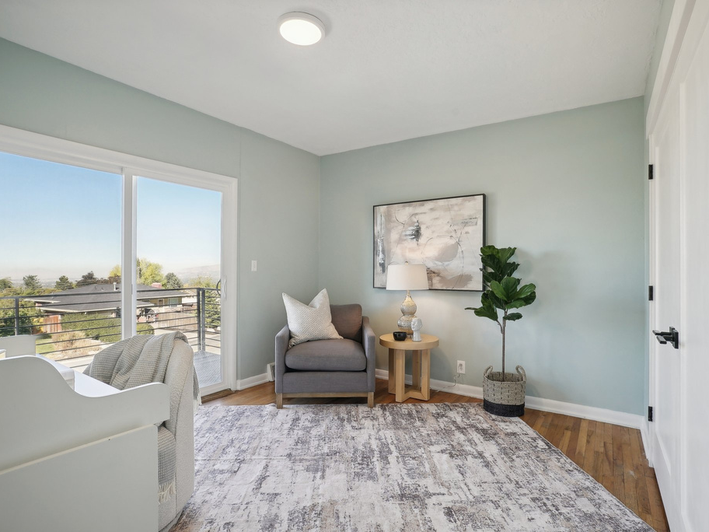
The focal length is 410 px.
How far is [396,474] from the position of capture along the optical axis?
231 cm

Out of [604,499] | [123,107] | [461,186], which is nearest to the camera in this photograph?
[604,499]

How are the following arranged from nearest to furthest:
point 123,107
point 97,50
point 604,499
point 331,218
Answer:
point 604,499, point 97,50, point 123,107, point 331,218

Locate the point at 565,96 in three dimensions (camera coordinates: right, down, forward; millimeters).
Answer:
(1618, -1303, 3117)

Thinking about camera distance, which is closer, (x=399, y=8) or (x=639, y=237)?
(x=399, y=8)

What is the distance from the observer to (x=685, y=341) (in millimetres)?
1576

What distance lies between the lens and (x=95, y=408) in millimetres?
1336

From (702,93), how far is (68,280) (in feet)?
11.3

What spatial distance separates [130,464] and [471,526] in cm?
147

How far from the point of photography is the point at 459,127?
3.83 m

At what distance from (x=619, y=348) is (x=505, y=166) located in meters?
1.75

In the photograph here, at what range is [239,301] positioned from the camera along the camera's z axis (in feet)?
12.7

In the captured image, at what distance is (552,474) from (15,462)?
8.16 feet

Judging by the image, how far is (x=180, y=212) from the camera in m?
3.51

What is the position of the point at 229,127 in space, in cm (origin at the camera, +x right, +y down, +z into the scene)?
(-117, -130, 378)

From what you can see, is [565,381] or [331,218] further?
[331,218]

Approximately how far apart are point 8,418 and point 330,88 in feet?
8.79

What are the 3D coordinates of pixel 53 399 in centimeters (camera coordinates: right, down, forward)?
(-91, 40, 122)

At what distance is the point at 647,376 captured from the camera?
2.76 m

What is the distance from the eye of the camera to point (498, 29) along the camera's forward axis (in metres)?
2.25

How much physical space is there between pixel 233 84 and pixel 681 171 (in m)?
2.73

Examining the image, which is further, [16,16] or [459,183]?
[459,183]

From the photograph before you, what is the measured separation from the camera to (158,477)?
1.70 meters
